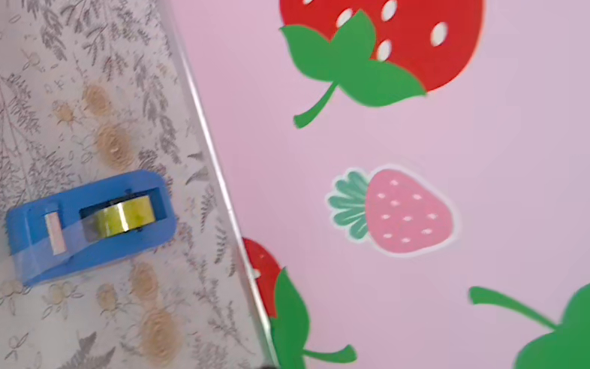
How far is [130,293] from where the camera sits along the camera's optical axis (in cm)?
39.1

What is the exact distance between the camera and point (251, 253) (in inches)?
21.36

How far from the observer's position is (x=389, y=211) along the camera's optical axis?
47.2 cm

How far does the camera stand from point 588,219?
1.350ft

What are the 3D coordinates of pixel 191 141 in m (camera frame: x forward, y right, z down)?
(0.497, -0.102, -0.039)

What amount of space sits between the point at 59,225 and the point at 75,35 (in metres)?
0.18

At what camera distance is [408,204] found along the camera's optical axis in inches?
18.26

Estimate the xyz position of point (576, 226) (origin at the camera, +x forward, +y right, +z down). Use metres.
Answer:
(0.415, 0.173, 0.021)

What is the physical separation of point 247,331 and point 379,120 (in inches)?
8.32

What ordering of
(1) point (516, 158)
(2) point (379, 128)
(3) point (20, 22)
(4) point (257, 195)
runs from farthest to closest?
(4) point (257, 195) → (2) point (379, 128) → (1) point (516, 158) → (3) point (20, 22)

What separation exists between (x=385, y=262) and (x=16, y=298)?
0.994 ft

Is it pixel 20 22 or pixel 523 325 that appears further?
pixel 523 325

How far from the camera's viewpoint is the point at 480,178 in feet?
1.43

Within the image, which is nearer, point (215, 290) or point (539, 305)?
point (539, 305)

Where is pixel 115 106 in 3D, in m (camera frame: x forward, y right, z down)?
(0.425, -0.156, -0.064)

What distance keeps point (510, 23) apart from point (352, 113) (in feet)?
0.41

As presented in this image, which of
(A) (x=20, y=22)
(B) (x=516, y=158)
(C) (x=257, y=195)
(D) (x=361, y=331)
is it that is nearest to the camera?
(A) (x=20, y=22)

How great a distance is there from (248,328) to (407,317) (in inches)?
5.19

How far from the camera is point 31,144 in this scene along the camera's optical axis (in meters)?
0.34

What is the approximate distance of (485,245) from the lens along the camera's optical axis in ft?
1.45

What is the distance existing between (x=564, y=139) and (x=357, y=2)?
17.1 centimetres

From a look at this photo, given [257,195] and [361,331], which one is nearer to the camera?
[361,331]

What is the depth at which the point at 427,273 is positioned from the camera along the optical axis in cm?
46.5
